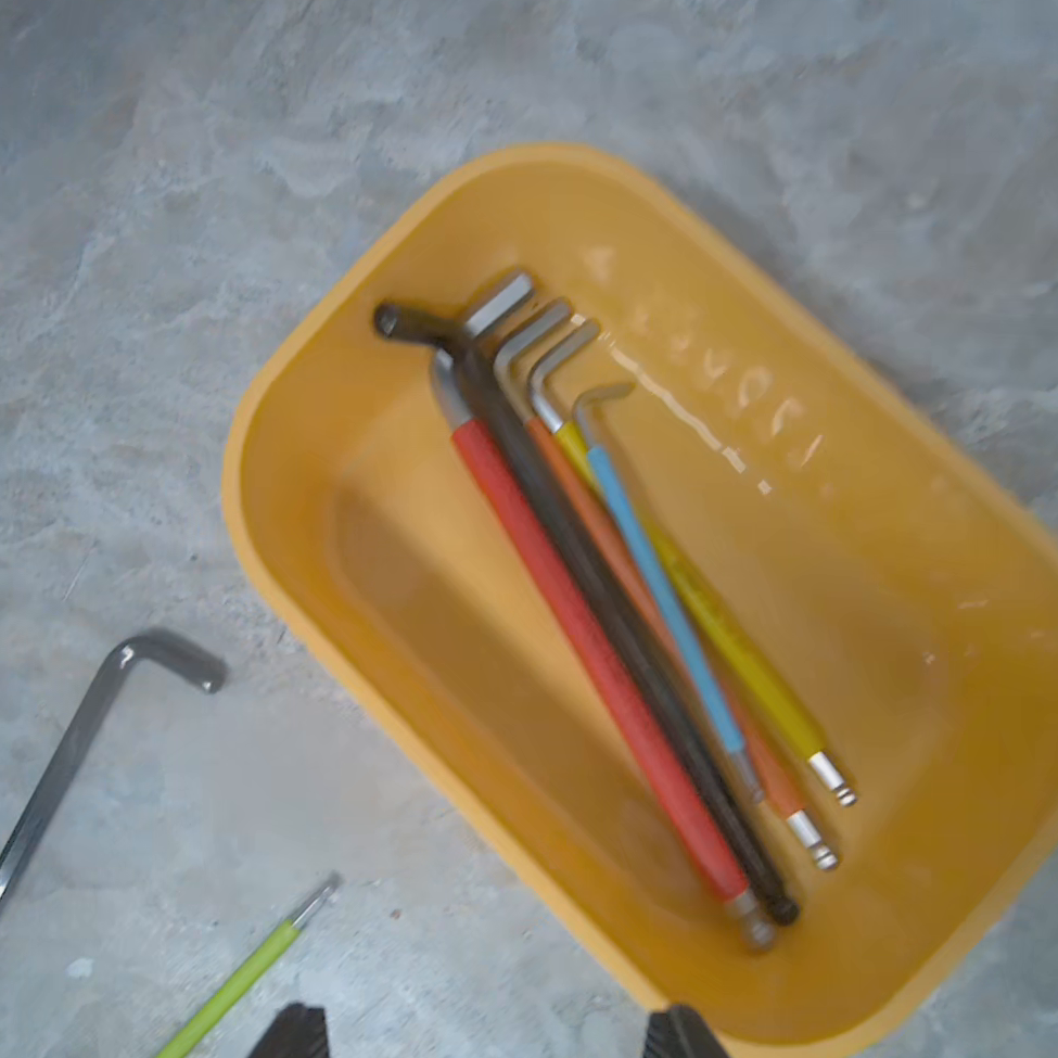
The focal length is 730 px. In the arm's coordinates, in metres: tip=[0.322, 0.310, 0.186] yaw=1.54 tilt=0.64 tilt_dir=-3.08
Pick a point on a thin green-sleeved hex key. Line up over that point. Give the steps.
Thin green-sleeved hex key: at (169, 1057)
Spot straight below the gripper: (518, 881)
Gap right in the picture ≈ -0.126 m
Gap up in the picture ≈ -0.069 m
Picture right, in the arm's axes = (cos(yaw), sin(yaw)) = (cos(1.54), sin(1.54)) = (0.031, 1.000)
Picture up, in the arm's axes = (-sin(yaw), cos(yaw)) = (-1.000, 0.031)
Move = gap right * picture right + gap up * picture up = -0.126 * (0.031, 1.000) + (-0.069) * (-1.000, 0.031) = (0.065, -0.128) m
Target = tip + move = (0.322, 0.310) + (0.065, -0.128) = (0.387, 0.182) m
Distance to move = sqrt(0.065^2 + (-0.128)^2) = 0.144 m
Already lined up (within 0.02 m)? 0.144 >= 0.02, so no
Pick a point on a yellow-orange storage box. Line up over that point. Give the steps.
Yellow-orange storage box: at (262, 520)
Spot straight below the gripper: (518, 881)
Gap right in the picture ≈ -0.081 m
Gap up in the picture ≈ 0.099 m
Picture right, in the arm's axes = (cos(yaw), sin(yaw)) = (cos(1.54), sin(1.54)) = (0.031, 1.000)
Picture up, in the arm's axes = (-sin(yaw), cos(yaw)) = (-1.000, 0.031)
Move = gap right * picture right + gap up * picture up = -0.081 * (0.031, 1.000) + 0.099 * (-1.000, 0.031) = (-0.102, -0.078) m
Target = tip + move = (0.322, 0.310) + (-0.102, -0.078) = (0.220, 0.232) m
Distance to move = sqrt((-0.102)^2 + (-0.078)^2) = 0.128 m
Already lined up (within 0.02 m)? 0.128 >= 0.02, so no
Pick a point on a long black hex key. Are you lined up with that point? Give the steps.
Long black hex key: at (1, 889)
Spot straight below the gripper: (518, 881)
Gap right in the picture ≈ -0.197 m
Gap up in the picture ≈ -0.017 m
Picture right, in the arm's axes = (cos(yaw), sin(yaw)) = (cos(1.54), sin(1.54)) = (0.031, 1.000)
Picture up, in the arm's axes = (-sin(yaw), cos(yaw)) = (-1.000, 0.031)
Move = gap right * picture right + gap up * picture up = -0.197 * (0.031, 1.000) + (-0.017) * (-1.000, 0.031) = (0.011, -0.198) m
Target = tip + move = (0.322, 0.310) + (0.011, -0.198) = (0.333, 0.112) m
Distance to move = sqrt(0.011^2 + (-0.198)^2) = 0.198 m
Lined up (within 0.02 m)? 0.198 >= 0.02, so no
